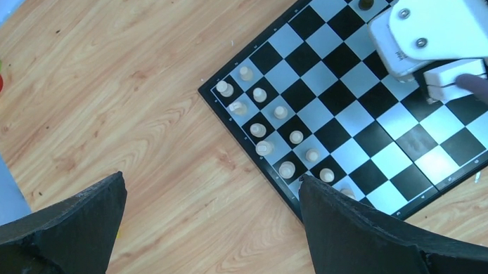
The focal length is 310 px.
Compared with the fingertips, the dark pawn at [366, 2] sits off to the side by 17.3 centimetres to the right.
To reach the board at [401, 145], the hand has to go right.
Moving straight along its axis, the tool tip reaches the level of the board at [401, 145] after 13.6 centimetres.
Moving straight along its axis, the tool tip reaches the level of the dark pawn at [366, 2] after 26.4 centimetres.
